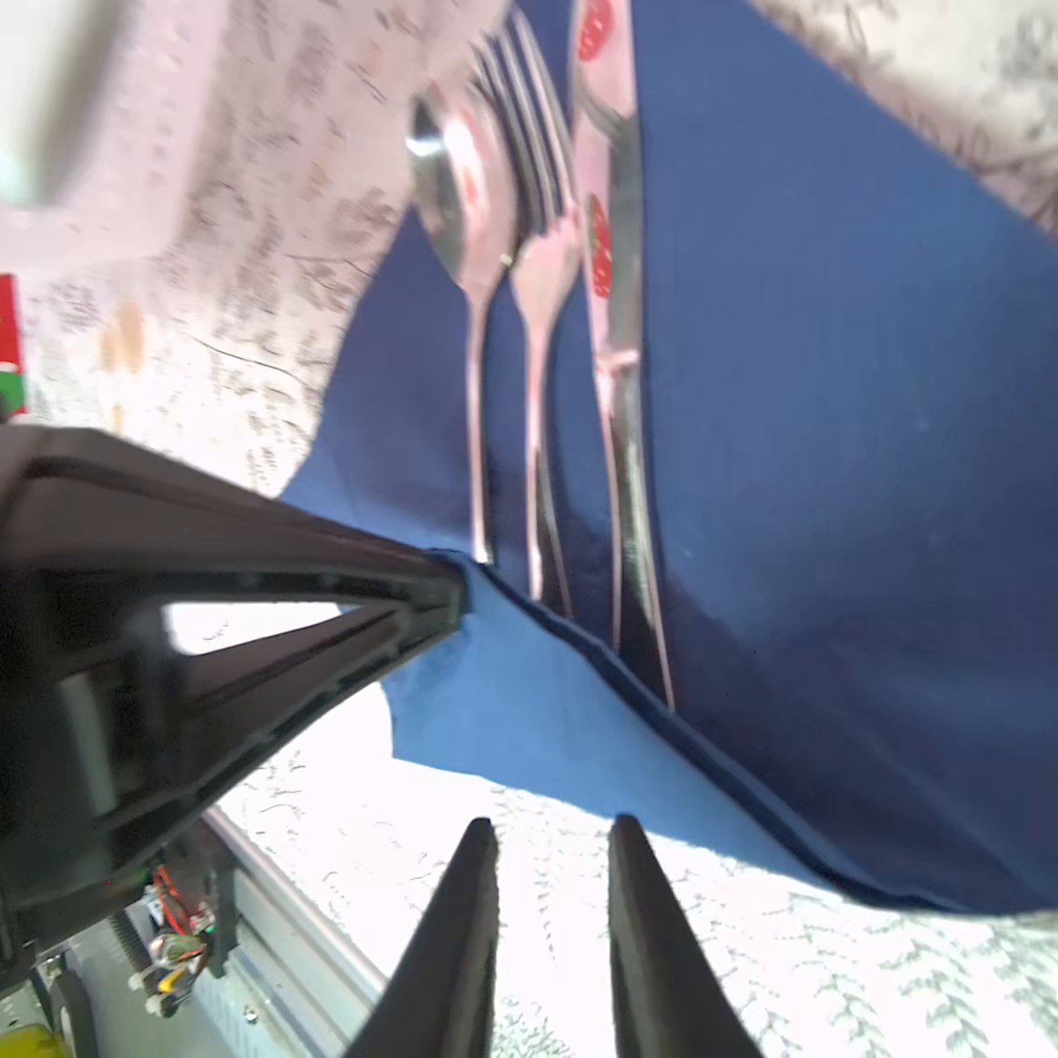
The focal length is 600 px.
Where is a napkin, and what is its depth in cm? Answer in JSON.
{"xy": [1035, 611], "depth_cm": 9.3}
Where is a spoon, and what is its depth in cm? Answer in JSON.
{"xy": [459, 156], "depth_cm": 14.4}
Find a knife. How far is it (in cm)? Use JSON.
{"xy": [600, 56], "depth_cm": 12.9}
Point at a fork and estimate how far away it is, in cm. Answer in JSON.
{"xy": [518, 82], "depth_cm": 14.4}
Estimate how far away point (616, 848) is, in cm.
8.6
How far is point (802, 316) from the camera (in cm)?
11.0
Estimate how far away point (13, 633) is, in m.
0.083
